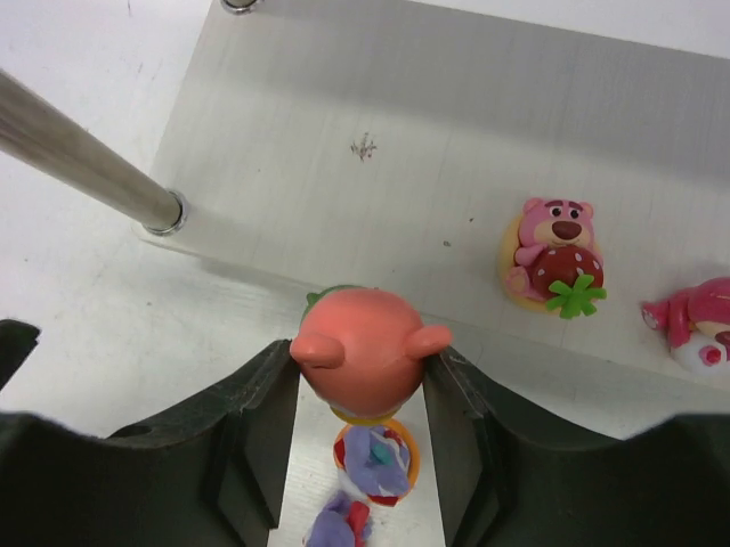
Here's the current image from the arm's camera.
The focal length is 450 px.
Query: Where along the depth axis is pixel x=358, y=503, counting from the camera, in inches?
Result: About 11.4 in.
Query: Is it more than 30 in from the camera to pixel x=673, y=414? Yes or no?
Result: No
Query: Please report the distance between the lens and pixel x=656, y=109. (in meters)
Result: Close to 0.271 m.
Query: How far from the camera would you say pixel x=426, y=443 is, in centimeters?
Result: It's about 30.5 cm away.
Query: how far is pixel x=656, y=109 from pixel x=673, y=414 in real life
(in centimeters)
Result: Around 19.9 cm.
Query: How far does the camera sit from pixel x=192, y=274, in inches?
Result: About 13.6 in.
